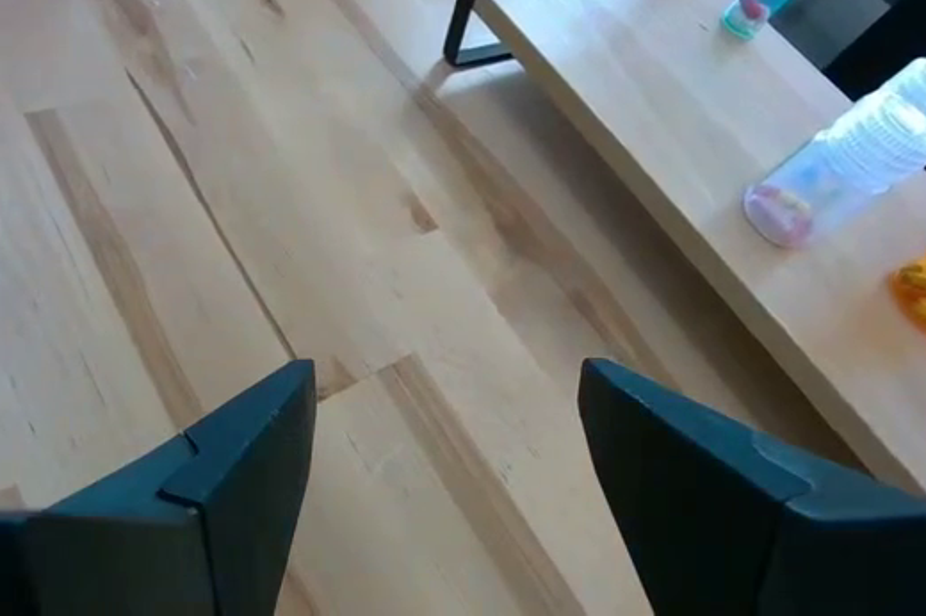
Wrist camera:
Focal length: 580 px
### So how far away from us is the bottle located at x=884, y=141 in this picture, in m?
0.200 m

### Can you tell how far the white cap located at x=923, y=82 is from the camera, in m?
0.235 m

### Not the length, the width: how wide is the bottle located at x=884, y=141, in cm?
3.2 cm

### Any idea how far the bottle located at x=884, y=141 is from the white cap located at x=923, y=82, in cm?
6.5 cm

